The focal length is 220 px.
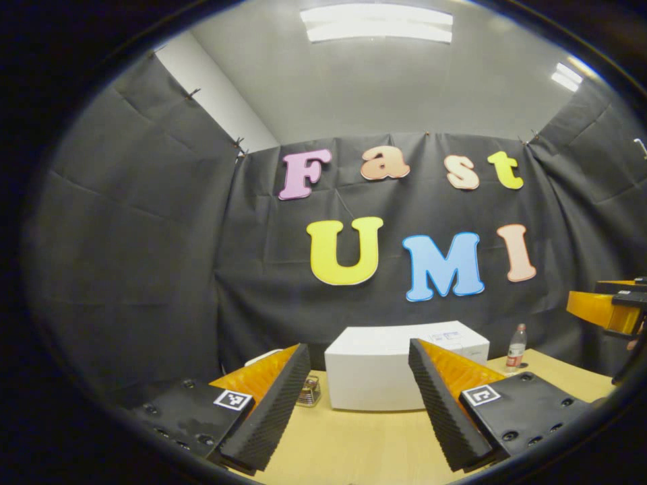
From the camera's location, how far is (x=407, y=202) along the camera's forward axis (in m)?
0.961

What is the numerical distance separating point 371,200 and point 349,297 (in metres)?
0.531

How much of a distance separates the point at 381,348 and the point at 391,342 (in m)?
0.063

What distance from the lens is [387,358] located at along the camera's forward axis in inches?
17.17

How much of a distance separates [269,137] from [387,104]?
1.649 meters

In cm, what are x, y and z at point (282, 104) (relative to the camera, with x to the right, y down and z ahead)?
(-58.4, -194.3, 215.3)

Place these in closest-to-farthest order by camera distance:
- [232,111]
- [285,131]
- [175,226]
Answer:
[175,226], [232,111], [285,131]

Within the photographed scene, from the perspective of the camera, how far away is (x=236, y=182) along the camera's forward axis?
1.247m

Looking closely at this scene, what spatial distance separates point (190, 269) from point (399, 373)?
0.975 meters

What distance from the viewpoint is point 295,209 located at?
3.611ft

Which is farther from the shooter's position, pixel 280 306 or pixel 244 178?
pixel 244 178

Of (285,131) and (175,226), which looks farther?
(285,131)

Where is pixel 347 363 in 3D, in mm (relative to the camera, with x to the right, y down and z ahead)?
(50, 347, 464)

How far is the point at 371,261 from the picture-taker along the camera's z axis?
90.3cm

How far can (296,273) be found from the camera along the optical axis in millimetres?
964

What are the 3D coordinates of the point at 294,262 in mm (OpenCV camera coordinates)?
(-137, 103, 987)

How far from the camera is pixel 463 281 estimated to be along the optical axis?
2.510ft

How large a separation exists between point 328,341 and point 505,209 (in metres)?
1.141

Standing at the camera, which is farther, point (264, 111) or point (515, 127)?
point (264, 111)

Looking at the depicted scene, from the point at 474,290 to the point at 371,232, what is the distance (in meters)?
0.556

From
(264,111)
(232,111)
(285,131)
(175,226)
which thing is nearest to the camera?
(175,226)

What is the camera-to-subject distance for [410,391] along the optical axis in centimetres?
39.7

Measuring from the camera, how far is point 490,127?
1.610 metres
